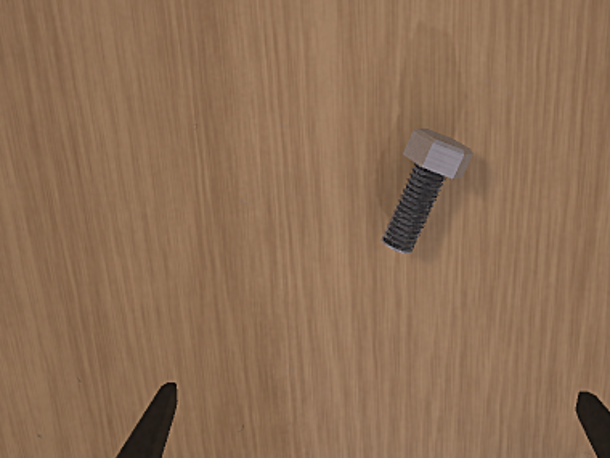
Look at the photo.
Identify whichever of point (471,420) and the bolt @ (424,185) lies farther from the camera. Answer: I think point (471,420).
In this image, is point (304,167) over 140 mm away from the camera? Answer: yes
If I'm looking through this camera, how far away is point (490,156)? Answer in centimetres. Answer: It's about 20.8 cm away.
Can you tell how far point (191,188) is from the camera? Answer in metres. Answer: Somewhere near 0.211 m.
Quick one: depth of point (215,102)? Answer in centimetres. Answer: Looks like 20.3 cm.
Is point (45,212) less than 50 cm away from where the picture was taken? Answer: yes
